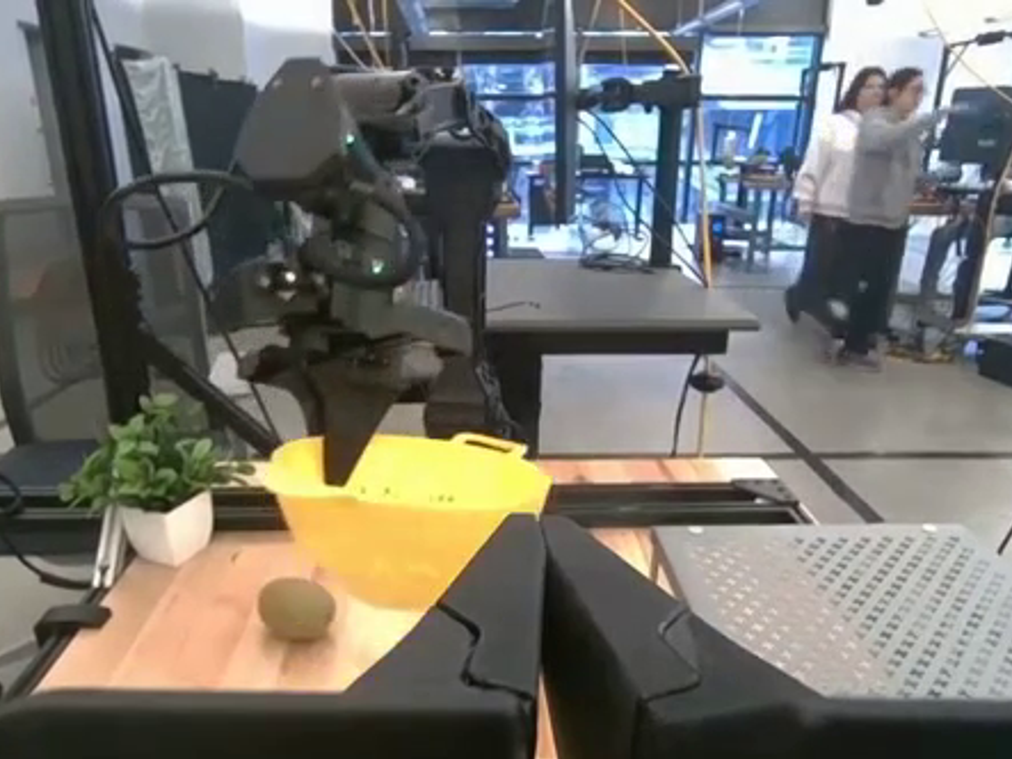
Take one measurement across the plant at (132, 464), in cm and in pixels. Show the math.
Real span ≈ 9.0 cm
Edge pixels: (108, 436), (168, 508)
Span in the image = √((168 - 108)² + (508 - 436)²) = 94 px
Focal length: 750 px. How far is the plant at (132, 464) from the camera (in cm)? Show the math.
Depth = focal length × real span / span in the image = 750 × 9.0 / 94 = 71.8 cm
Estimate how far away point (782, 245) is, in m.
5.672
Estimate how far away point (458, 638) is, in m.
0.068
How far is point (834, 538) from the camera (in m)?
0.526
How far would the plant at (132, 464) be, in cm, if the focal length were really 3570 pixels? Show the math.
Depth = focal length × real span / span in the image = 3570 × 9.0 / 94 = 341.8 cm
